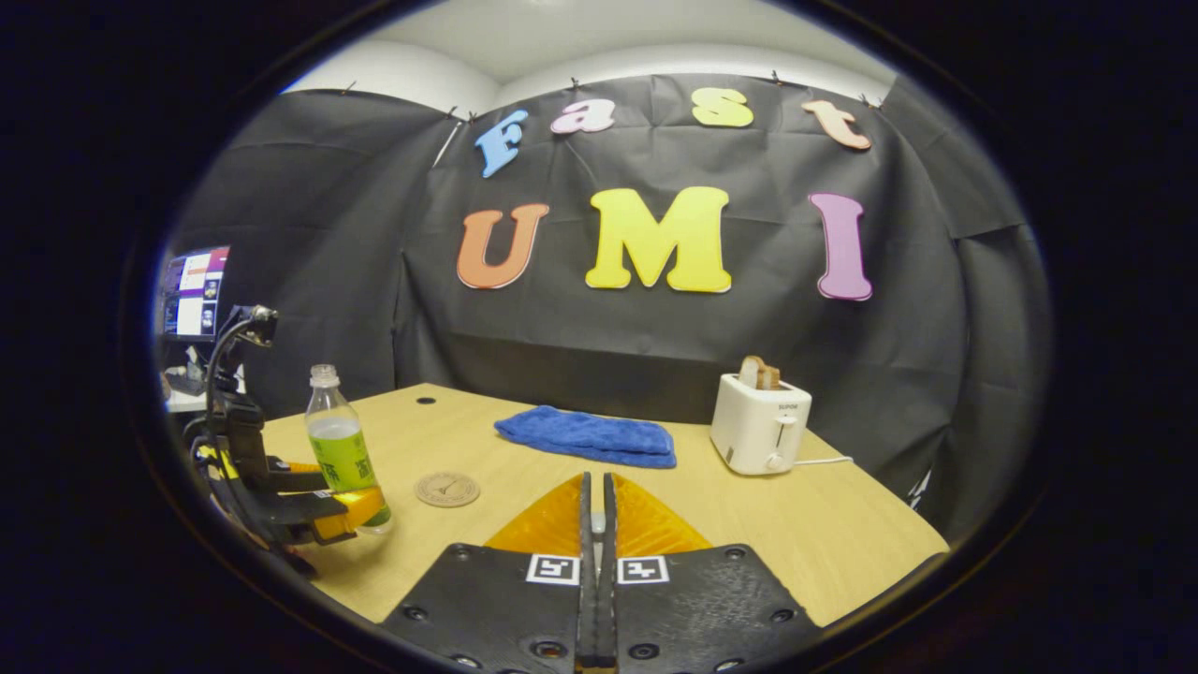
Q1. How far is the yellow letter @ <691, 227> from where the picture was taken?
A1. 63.4 cm

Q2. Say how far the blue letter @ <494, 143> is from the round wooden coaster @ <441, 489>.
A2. 120.4 cm

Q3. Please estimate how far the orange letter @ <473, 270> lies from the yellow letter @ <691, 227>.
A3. 64.0 cm

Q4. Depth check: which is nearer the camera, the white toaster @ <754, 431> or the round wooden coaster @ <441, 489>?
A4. The round wooden coaster

